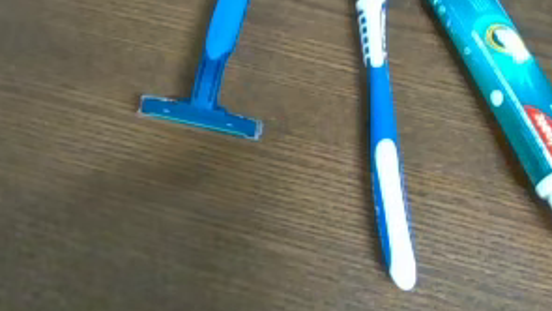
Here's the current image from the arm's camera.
Query: does the point at (0,152) sit further than 100 mm away from the lens
Reply YES or NO.
Result: YES
Query: does the point at (249,190) sit further than 98 mm away from the lens
Reply YES or NO.
Result: YES
Query: does the point at (49,227) sit further than 400 mm away from the lens
Reply YES or NO.
Result: NO
